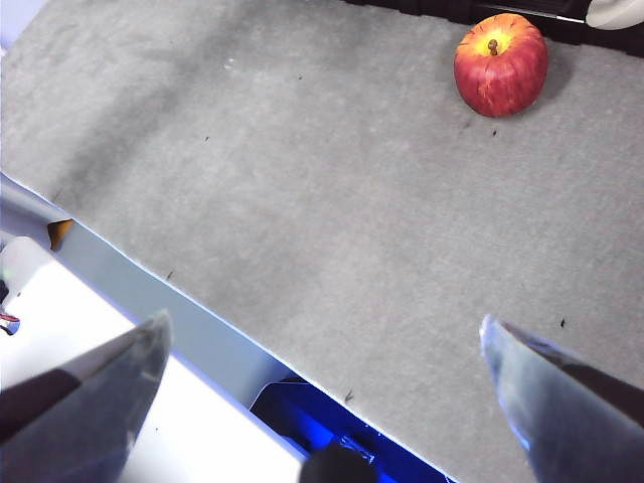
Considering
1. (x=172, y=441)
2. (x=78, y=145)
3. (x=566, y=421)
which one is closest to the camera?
(x=566, y=421)

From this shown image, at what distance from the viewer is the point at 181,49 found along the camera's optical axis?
0.58 metres

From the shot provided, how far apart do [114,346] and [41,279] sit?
496mm

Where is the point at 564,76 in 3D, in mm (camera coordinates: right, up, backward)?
(197, 138, -384)

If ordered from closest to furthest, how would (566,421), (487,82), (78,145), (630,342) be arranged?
1. (566,421)
2. (630,342)
3. (487,82)
4. (78,145)

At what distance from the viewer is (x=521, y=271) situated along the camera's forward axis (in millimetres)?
339

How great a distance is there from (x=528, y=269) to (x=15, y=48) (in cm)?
84.1

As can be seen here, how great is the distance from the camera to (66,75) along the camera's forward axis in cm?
65.1

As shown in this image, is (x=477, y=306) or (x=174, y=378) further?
(x=174, y=378)

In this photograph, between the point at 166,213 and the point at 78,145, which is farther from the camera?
the point at 78,145

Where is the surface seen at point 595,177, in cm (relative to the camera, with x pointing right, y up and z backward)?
(20.1, 4.7, -34.5)

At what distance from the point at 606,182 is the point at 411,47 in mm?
224

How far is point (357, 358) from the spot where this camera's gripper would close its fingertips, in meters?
0.23

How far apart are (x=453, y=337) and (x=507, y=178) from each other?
137 mm

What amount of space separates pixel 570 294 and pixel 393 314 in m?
0.13

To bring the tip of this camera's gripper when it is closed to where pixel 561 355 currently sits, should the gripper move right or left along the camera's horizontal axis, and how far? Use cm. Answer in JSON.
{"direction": "right", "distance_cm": 5.5}

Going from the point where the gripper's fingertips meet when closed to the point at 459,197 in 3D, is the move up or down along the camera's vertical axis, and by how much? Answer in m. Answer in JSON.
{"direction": "up", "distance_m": 0.061}

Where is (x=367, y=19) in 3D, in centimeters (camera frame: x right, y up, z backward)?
(4.0, 23.6, -48.7)

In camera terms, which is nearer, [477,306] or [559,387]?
[559,387]

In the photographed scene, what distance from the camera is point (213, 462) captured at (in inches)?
14.41

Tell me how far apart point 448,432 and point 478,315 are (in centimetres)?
8.5

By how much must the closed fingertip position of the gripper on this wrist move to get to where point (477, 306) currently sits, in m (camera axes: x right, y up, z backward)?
(0.111, -0.024, -0.207)

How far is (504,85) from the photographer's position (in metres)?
0.34

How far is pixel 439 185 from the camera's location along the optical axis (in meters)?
0.39

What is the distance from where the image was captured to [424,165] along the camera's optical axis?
0.40m

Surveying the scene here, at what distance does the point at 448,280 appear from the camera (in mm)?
356

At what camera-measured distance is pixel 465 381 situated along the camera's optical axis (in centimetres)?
32.5
